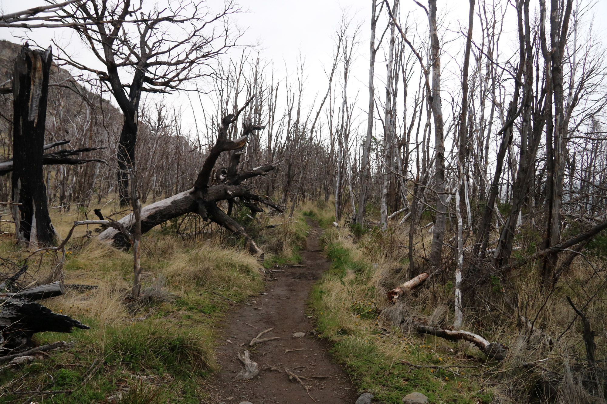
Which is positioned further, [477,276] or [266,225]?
[266,225]

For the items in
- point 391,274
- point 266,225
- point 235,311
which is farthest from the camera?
point 266,225

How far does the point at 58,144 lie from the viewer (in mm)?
7258

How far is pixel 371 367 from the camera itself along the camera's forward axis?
401 cm

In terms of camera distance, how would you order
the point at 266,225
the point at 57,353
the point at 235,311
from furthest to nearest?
the point at 266,225, the point at 235,311, the point at 57,353

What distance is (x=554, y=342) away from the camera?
13.0 feet

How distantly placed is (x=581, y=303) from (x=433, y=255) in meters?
2.02

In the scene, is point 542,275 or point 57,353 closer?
point 57,353

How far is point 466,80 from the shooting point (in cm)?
594

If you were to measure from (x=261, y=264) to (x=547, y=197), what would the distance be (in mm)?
5562

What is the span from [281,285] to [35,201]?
185 inches

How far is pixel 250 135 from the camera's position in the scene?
1409cm

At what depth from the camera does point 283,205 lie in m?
13.3

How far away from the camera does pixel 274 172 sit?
14086 millimetres

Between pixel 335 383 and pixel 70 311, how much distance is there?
3046 mm

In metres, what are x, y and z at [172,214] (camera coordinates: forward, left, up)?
(8.15, 2.90, -0.28)

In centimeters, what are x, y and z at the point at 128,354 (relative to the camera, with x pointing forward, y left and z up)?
(341, 163, -142)

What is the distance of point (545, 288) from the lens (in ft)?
16.5

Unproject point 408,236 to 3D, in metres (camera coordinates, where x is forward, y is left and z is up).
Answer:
(9.26, -2.64, -0.86)

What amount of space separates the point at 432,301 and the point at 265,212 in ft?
22.1

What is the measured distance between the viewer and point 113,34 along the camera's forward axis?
7867 mm

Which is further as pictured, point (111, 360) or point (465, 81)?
point (465, 81)

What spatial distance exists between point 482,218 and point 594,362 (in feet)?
11.4
